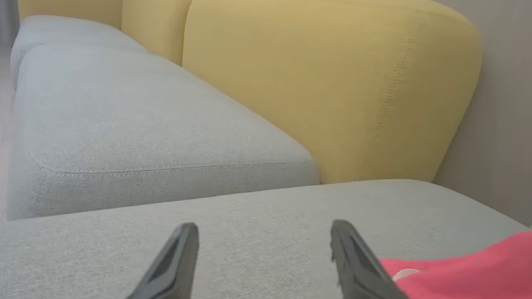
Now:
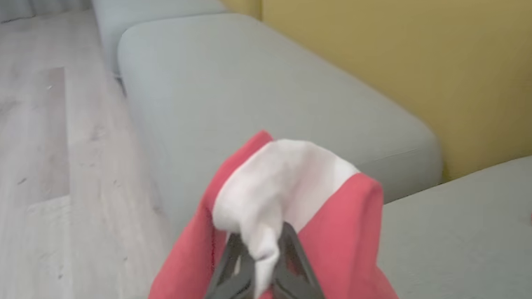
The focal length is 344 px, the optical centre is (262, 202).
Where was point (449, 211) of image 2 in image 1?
[298, 193]
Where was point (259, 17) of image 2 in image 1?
[178, 62]
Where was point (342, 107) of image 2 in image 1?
[225, 120]
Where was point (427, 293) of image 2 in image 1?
[244, 245]
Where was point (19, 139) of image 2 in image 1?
out of view
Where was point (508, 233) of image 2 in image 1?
[351, 212]
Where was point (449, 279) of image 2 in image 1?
[274, 236]
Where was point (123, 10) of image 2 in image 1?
[39, 34]
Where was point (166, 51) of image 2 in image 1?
[64, 61]
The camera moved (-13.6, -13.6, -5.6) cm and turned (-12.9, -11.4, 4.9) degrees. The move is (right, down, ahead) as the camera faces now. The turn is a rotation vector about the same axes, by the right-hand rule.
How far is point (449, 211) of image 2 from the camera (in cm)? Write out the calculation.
In image 1: (298, 193)
Lens distortion: small
Without the rotation = (298, 193) rotated by (12.9, 11.4, -4.9) degrees = (368, 105)
Disparity in y = 105 - 211 = -106 px
Pixels from centre = 105 - 202 = -97 px
Depth = (focal length · move down - pixels from centre · move ahead) / disparity = (344 · (-13.6) - (-97) · (-5.6)) / (-106) = (-4678.4 - 543.2) / (-106) = -5221.6 / (-106) = 49.3 cm
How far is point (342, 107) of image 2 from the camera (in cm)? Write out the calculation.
In image 1: (225, 120)
Lens distortion: small
Without the rotation = (225, 120) rotated by (12.9, 11.4, -4.9) degrees = (283, 33)
Disparity in y = 33 - 107 = -74 px
Pixels from centre = 33 - 202 = -169 px
Depth = (focal length · move down - pixels from centre · move ahead) / disparity = (344 · (-13.6) - (-169) · (-5.6)) / (-74) = (-4678.4 - 946.4) / (-74) = -5624.8 / (-74) = 76.0 cm
